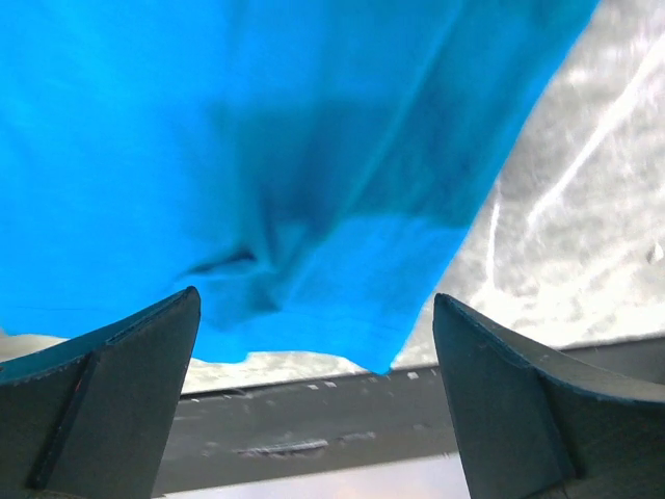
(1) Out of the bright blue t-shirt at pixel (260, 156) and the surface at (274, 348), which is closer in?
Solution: the bright blue t-shirt at pixel (260, 156)
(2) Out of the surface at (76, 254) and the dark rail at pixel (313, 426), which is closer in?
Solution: the surface at (76, 254)
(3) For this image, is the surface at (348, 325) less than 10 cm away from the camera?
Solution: nope
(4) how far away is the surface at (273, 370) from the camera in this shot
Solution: about 24.2 cm
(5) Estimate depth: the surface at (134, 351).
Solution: about 10.2 cm
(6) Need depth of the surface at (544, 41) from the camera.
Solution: about 13.7 cm
